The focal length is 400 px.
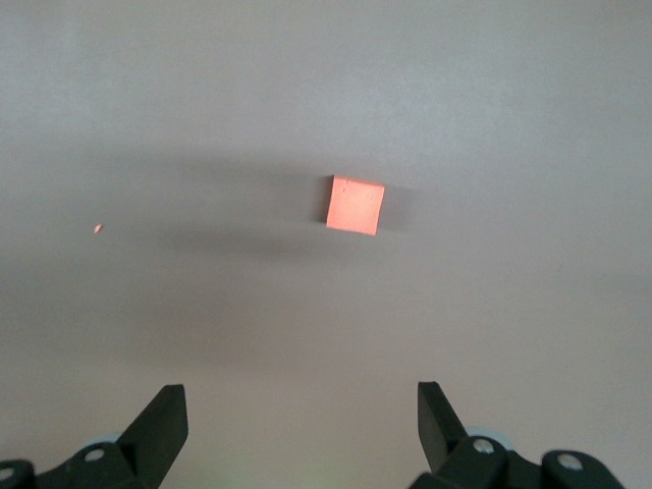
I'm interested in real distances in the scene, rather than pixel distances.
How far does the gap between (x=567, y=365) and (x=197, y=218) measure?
0.59 m

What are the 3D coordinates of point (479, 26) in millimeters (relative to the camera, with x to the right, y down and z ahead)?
(184, -267, 476)

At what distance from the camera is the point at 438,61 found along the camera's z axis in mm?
489

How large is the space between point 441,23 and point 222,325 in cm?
50.6

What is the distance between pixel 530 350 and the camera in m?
0.59

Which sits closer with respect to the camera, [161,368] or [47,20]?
[47,20]

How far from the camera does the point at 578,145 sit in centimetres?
50.8

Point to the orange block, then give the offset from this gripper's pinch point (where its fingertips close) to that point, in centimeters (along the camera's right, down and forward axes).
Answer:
[355, 204], offset (4.3, -11.1, 31.7)

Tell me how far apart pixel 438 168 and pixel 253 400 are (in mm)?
453

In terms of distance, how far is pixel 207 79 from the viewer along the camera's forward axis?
504 millimetres

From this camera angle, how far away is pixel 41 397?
64.4 cm

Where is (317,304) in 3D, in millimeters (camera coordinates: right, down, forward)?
(-17, 85, 581)

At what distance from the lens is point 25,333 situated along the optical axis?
61.1 cm

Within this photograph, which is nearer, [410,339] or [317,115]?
[317,115]

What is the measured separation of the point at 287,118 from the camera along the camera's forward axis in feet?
1.69

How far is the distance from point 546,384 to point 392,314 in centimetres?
26.7

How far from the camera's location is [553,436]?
625 mm
